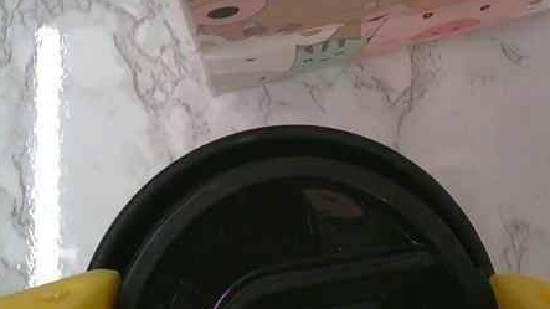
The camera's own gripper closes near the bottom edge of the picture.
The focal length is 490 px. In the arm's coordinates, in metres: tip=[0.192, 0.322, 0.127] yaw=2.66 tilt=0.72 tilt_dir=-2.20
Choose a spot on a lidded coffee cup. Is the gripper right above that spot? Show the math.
Lidded coffee cup: at (302, 241)
Going straight down, the gripper lands at: (303, 295)
Gap right in the picture ≈ 0.001 m
Gap up in the picture ≈ 0.009 m
Picture right, in the arm's axes = (cos(yaw), sin(yaw)) = (cos(2.66), sin(2.66)) = (-0.886, 0.463)
Picture up, in the arm's axes = (-sin(yaw), cos(yaw)) = (-0.463, -0.886)
Move = gap right × picture right + gap up × picture up = 0.001 × (-0.886, 0.463) + 0.009 × (-0.463, -0.886) = (-0.005, -0.008) m
Goal = tip + move = (0.192, 0.322) + (-0.005, -0.008) = (0.187, 0.314) m
Distance to move = √((-0.005)² + (-0.008)²) = 0.009 m
Lined up (within 0.02 m)? 0.009 < 0.02, so yes
